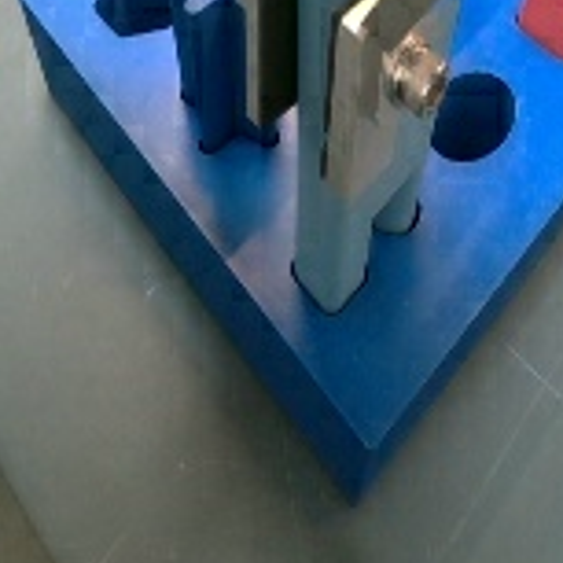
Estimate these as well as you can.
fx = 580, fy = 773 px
Query: Please report the distance between the lens and the surface at (325,380).
Result: From where the picture was taken, the surface at (325,380) is about 18.9 centimetres away.
Query: the surface at (38,23) vs the surface at (263,531), which is further away
Result: Between the surface at (38,23) and the surface at (263,531), the object deeper in the scene is the surface at (38,23).
Query: Which has the lower depth value, the surface at (115,539) or the surface at (149,200)?
Result: When the surface at (115,539) and the surface at (149,200) are compared by distance to the camera, the closer is the surface at (115,539).
